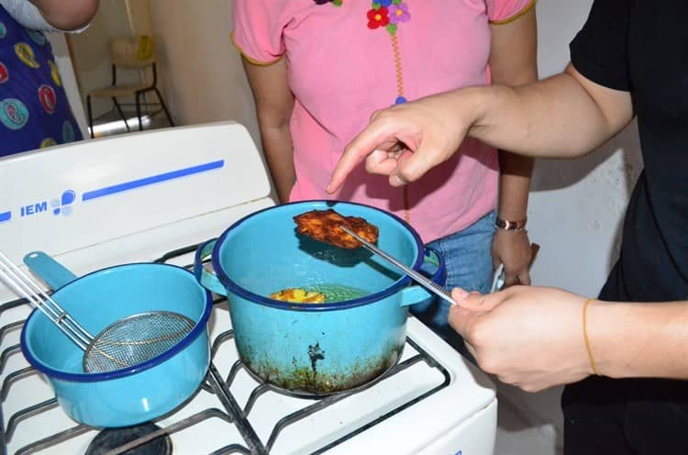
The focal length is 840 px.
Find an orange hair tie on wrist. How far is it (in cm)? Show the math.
Position in the image: (586, 337)
Endpoints: (585, 301), (597, 375)
Apparent size = sqrt((597 - 585)**2 + (375 - 301)**2) = 75 px
Actual size ~ 6.2 cm
Distance = focal length * actual size / apparent size = 840 * 6.2 / 75 = 69.4 cm
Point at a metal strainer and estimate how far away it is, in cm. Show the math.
Position in the image: (135, 340)
Endpoints: (83, 360), (190, 319)
Apparent size = sqrt((190 - 83)**2 + (360 - 319)**2) = 115 px
Actual size ~ 10.7 cm
Distance = focal length * actual size / apparent size = 840 * 10.7 / 115 = 78.2 cm
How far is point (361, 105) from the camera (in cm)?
100.5
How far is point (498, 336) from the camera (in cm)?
70.9
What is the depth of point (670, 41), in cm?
75.1
